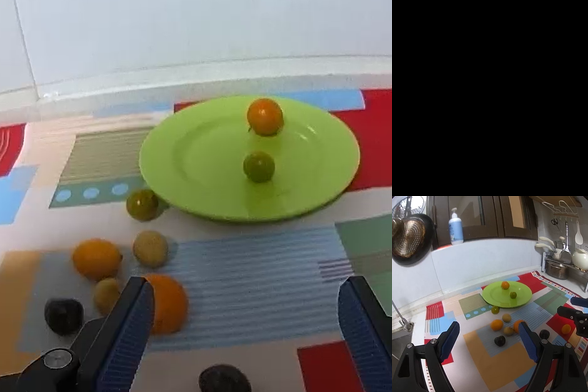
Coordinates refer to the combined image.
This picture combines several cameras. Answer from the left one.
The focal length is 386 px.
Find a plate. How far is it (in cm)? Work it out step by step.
Location: (178, 157)
Edges: (139, 154), (359, 163)
Size in the image = sqrt((359 - 139)^2 + (163 - 154)^2) = 220 px
Physical size: about 21.6 cm
Distance = focal length * physical size / size in the image = 386 * 21.6 / 220 = 37.9 cm
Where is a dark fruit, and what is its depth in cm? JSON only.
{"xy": [224, 388], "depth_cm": 18.7}
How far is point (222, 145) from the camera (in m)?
0.413
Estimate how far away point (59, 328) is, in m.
0.226
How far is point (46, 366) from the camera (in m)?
0.068
